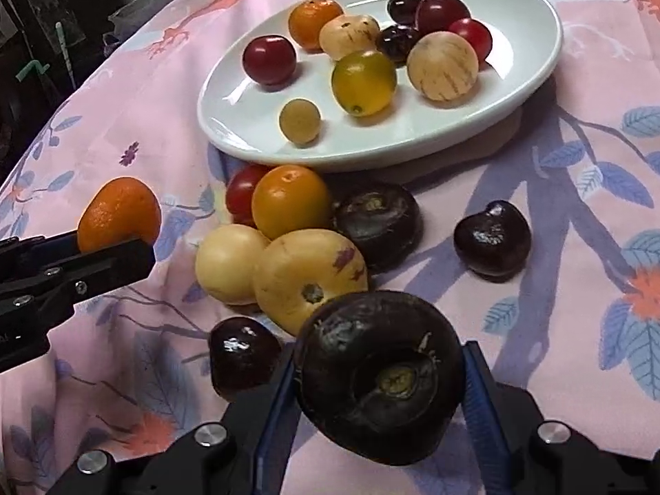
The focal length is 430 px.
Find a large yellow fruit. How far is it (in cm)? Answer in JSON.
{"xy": [307, 267], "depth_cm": 15.6}
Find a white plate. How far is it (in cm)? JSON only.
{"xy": [238, 114], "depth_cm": 28.1}
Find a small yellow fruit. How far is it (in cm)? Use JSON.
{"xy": [227, 254], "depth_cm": 17.7}
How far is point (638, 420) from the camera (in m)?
0.124
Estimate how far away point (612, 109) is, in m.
0.212
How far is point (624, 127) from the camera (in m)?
0.201
